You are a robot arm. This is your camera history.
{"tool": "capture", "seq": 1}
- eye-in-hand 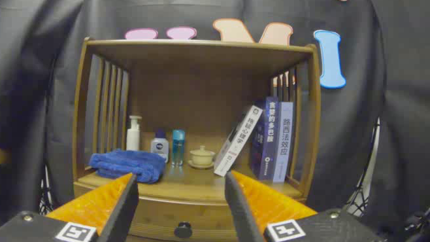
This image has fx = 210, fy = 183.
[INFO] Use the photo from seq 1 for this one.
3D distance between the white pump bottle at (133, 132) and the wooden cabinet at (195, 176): 26.5 cm.
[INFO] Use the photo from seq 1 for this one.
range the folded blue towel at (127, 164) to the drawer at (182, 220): 20.2 cm.
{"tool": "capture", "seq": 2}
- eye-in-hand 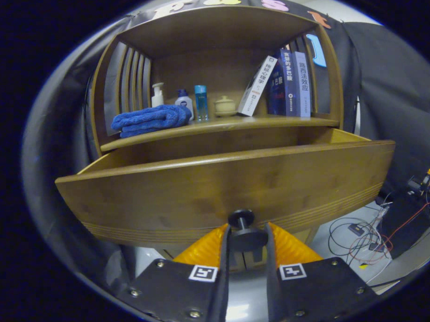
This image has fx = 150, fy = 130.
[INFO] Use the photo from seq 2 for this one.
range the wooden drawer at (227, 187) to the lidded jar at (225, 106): 39.8 cm.
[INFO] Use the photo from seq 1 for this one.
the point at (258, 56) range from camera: 51.2 cm.
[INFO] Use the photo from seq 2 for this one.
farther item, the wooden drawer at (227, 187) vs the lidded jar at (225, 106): The lidded jar.
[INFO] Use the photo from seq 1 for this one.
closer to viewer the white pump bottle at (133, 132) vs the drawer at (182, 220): The drawer.
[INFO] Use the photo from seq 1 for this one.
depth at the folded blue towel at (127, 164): 48.6 cm.
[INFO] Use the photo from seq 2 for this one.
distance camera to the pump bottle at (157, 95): 47.1 cm.
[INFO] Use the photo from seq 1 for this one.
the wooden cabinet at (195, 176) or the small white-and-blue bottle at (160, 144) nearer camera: The wooden cabinet.
